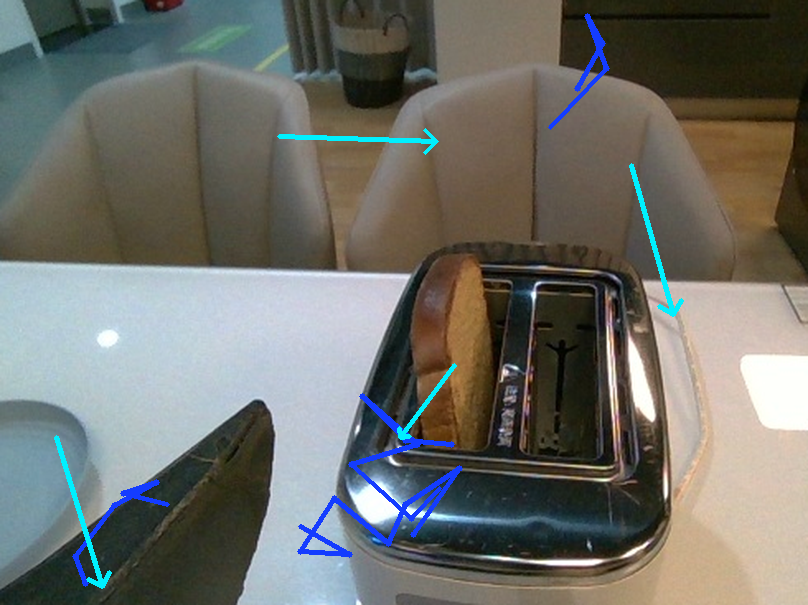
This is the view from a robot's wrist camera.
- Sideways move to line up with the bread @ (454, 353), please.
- Left 26 millimeters
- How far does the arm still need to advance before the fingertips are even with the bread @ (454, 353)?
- 190 millimeters
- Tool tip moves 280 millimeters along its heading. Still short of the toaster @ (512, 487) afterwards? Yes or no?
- No
